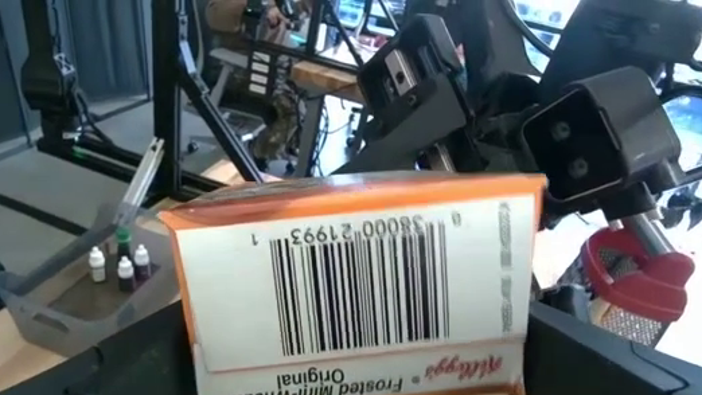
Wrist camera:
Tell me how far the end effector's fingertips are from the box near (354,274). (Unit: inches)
1.3
